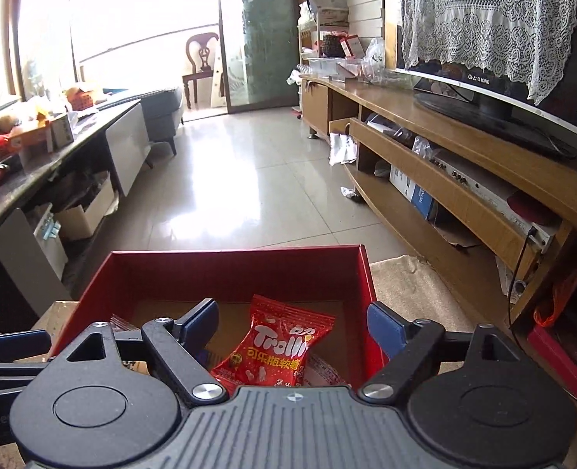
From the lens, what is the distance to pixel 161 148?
1.724 metres

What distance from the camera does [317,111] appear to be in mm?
1334

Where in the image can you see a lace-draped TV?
[500, 71]

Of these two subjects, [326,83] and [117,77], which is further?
[117,77]

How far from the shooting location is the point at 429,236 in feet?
2.074

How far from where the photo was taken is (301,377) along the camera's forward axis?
203mm

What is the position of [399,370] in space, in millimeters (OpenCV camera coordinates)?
(28, 34, 62)

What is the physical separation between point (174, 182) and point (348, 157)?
801mm

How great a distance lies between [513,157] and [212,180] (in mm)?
1149

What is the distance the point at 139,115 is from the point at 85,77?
2.608m

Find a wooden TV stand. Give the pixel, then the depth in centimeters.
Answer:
(451, 140), 42.0 centimeters

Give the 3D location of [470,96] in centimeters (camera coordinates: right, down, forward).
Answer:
(56.4, -43.4, 69.7)

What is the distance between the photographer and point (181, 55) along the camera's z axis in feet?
9.250

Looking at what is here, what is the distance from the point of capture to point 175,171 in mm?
1369

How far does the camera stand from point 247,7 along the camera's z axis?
6.310 feet

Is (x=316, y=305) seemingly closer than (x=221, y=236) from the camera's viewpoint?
Yes

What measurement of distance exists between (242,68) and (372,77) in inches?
70.65

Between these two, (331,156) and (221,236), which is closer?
(221,236)

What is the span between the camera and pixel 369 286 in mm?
227
